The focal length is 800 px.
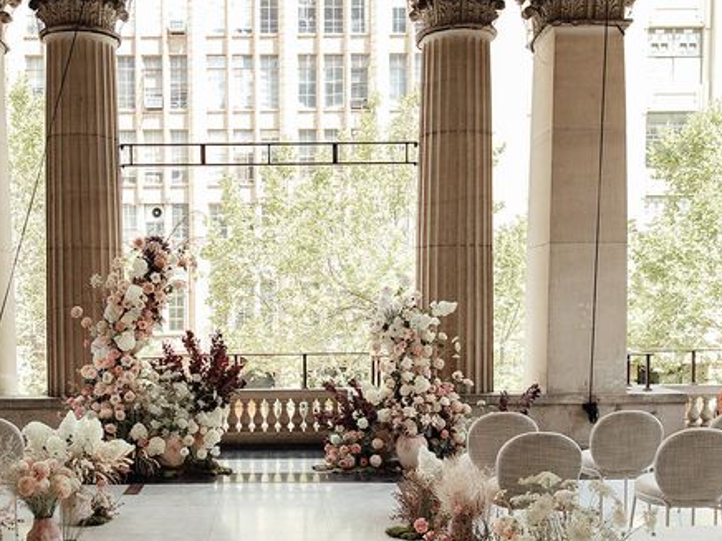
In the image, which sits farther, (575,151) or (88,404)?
(575,151)

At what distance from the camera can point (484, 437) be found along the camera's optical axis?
22.6ft

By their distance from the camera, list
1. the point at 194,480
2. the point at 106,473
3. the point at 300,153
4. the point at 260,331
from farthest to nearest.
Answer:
the point at 300,153
the point at 260,331
the point at 194,480
the point at 106,473

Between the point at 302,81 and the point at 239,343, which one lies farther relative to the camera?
the point at 302,81

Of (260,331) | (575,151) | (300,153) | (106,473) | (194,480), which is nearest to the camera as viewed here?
(106,473)

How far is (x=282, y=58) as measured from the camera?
119 ft

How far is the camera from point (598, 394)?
10.2 m

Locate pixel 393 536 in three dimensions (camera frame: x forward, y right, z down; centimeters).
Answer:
(655, 26, 219)

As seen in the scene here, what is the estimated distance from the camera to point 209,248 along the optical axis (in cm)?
2764

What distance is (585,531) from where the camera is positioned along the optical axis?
4130mm

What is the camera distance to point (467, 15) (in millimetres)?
10363

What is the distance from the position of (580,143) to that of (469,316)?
8.26 ft

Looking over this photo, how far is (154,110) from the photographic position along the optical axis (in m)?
36.0

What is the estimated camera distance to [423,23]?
10663mm

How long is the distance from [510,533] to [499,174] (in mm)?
28073

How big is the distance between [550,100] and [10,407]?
7.69m

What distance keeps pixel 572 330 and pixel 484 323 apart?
1.06m

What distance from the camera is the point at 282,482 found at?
8.51 metres

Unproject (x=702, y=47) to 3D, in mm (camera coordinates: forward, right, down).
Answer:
(31541, 12607, -8275)

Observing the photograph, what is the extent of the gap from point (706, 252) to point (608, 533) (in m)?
20.0

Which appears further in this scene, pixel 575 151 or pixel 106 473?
pixel 575 151

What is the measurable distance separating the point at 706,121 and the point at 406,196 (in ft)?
28.6

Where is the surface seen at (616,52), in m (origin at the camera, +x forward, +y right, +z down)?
(10.23, 3.09, -2.65)
